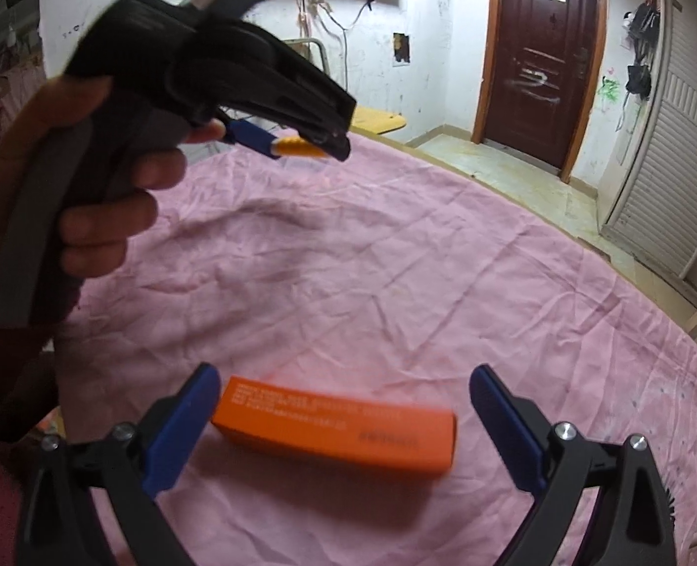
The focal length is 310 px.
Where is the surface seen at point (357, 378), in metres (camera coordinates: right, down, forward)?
(0.005, 0.045, 0.139)

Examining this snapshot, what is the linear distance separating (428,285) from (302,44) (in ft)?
3.972

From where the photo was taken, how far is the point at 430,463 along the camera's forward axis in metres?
0.088

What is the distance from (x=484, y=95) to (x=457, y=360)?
259.4 centimetres

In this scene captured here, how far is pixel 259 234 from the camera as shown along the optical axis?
21.0 centimetres

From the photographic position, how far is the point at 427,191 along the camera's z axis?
0.249 metres

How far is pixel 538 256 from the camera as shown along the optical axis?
0.633 ft

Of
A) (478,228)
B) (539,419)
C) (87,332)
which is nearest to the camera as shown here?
(539,419)

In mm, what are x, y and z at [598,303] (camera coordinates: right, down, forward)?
(178, 14, 163)

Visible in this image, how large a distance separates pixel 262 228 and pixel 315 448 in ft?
0.537

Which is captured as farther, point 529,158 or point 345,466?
point 529,158

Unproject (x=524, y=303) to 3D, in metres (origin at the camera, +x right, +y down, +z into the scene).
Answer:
(0.110, 0.012, 0.168)

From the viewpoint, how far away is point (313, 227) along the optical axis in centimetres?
21.4

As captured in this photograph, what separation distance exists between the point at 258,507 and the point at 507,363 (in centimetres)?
13.8

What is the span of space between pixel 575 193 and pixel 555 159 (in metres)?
0.336

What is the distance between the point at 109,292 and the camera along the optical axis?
16.9cm

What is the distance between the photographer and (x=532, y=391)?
0.130 metres

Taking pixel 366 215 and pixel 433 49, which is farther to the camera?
pixel 433 49

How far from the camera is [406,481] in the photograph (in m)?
0.105

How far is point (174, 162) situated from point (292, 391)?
0.359ft

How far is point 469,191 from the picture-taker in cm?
24.4

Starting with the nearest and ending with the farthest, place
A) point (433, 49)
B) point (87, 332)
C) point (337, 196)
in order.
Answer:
point (87, 332), point (337, 196), point (433, 49)

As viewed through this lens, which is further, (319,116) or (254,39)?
(319,116)
